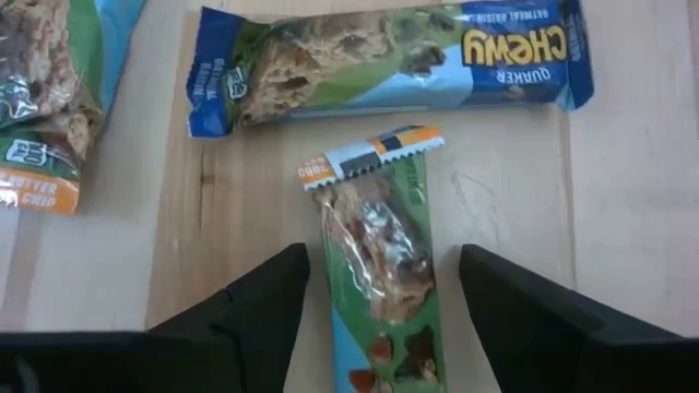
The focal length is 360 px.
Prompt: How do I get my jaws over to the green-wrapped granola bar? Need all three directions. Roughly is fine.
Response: The hand-frame displacement from the fingertips to the green-wrapped granola bar is 0.00 m left, 0.01 m up and 0.01 m back.

